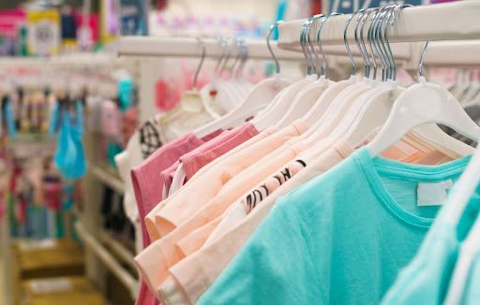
Q1. From the camera, how far is the salmon colored shirt at (202, 205)? Measure in feet. Just the number.
A1. 4.5

